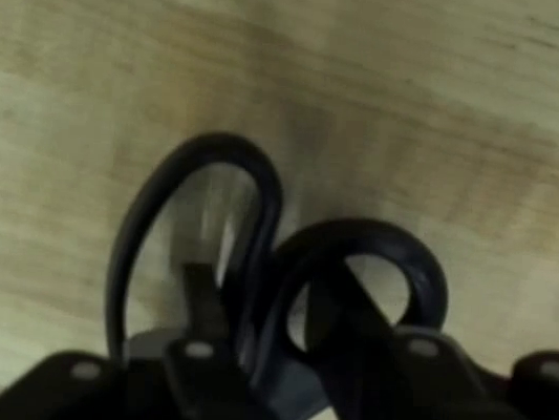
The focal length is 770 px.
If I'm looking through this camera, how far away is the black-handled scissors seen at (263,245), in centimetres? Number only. 16.8
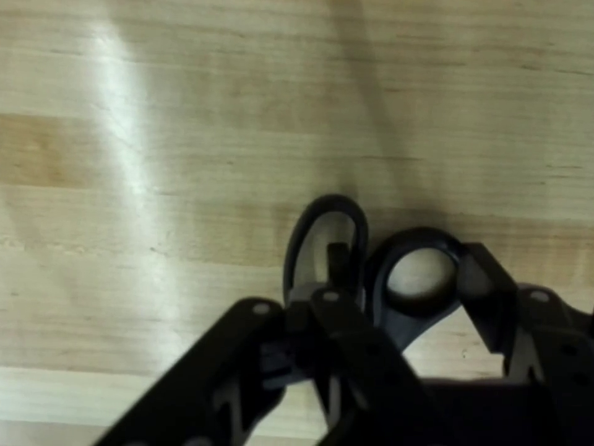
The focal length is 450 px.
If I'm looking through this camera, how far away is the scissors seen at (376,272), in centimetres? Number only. 16.8
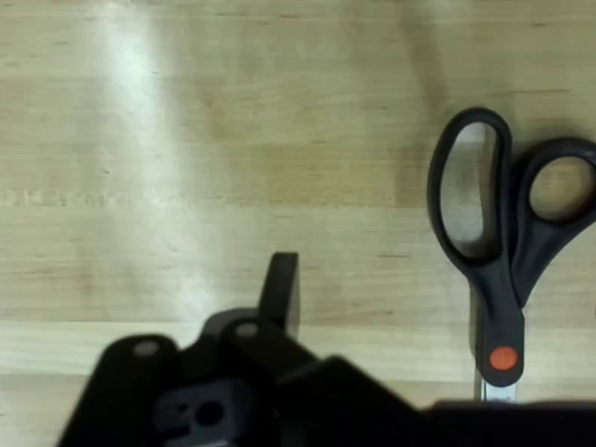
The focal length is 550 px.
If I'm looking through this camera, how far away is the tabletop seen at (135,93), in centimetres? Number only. 22.4
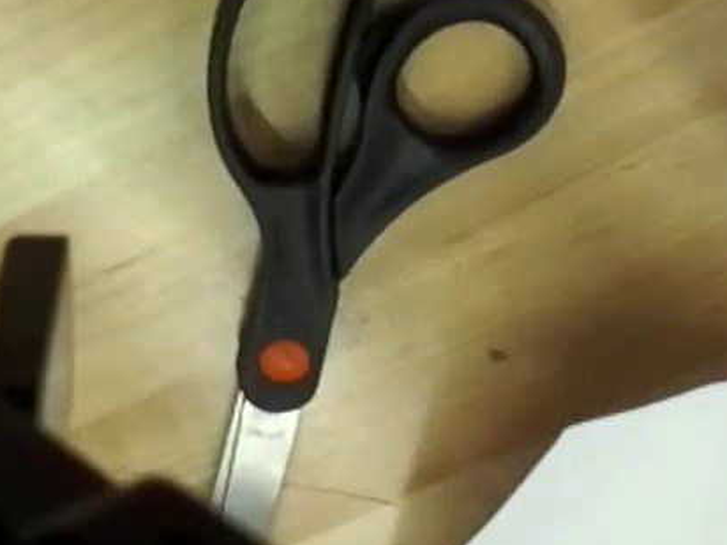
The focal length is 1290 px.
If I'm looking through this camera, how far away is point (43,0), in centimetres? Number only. 26.1
